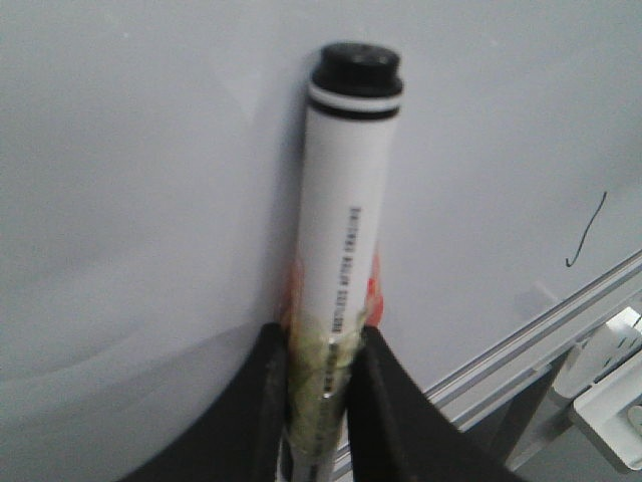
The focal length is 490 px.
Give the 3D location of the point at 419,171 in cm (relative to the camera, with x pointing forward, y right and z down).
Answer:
(10.6, 2.1, -1.1)

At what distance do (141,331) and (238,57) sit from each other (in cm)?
5.0

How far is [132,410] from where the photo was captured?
0.10 metres

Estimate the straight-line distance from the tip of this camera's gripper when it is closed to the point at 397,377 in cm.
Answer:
3.1

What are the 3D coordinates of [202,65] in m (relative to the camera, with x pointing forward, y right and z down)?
(0.063, -0.015, -0.020)

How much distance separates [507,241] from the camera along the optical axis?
161 mm

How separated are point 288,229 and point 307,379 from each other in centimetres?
3.0

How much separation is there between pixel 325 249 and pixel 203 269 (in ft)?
0.07

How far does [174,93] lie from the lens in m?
0.06

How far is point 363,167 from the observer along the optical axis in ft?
0.25

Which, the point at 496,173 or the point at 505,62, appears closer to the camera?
the point at 505,62

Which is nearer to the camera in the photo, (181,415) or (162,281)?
(162,281)

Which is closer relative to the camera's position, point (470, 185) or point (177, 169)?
point (177, 169)

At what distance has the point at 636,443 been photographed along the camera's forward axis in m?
0.54

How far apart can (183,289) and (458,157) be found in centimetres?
6.6

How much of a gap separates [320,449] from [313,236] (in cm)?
5.1

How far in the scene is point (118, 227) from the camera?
0.07 meters

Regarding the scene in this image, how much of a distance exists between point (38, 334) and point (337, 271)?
47 millimetres

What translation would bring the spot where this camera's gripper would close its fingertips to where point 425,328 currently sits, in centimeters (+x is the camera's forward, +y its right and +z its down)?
(4.6, 3.4, 0.2)

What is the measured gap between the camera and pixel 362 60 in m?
0.07

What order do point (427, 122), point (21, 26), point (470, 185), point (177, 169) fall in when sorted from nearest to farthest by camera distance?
point (21, 26) → point (177, 169) → point (427, 122) → point (470, 185)

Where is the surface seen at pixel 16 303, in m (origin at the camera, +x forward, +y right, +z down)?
(0.069, -0.042, 0.011)

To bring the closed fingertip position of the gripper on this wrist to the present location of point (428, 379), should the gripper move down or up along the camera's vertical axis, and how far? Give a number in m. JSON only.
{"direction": "down", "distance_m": 0.031}

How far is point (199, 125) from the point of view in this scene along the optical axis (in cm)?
6.8

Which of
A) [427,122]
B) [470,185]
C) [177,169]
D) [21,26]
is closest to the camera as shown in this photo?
[21,26]

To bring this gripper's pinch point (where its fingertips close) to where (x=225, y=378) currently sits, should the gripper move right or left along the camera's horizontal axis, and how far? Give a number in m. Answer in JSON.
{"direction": "left", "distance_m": 0.021}

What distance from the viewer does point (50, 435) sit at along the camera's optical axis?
0.301 feet
